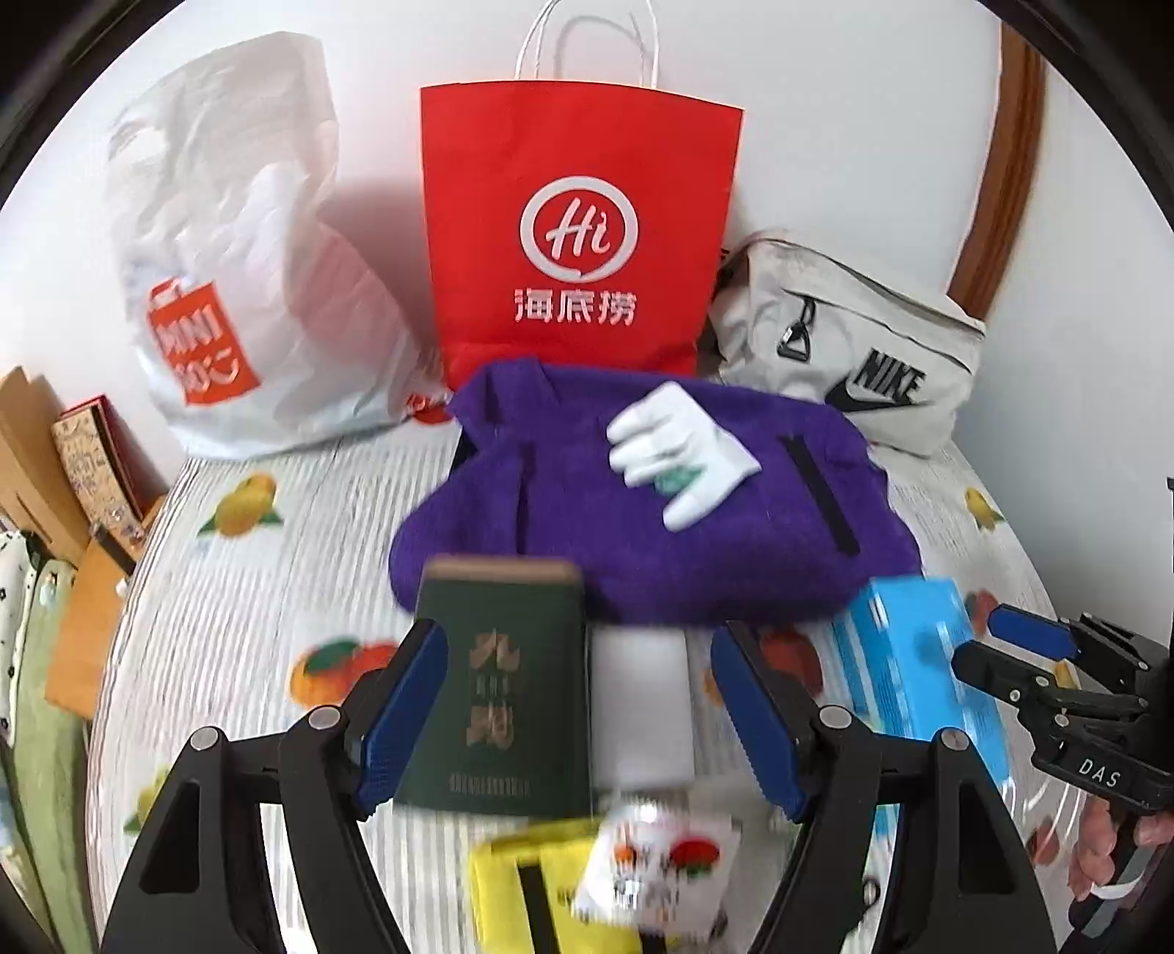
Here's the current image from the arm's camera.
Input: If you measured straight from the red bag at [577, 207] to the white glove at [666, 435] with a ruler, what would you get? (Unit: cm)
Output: I'd say 17.9 cm.
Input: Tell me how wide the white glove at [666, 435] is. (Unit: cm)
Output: Maybe 6.9 cm.
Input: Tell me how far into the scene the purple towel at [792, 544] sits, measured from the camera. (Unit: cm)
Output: Somewhere near 30.6 cm.
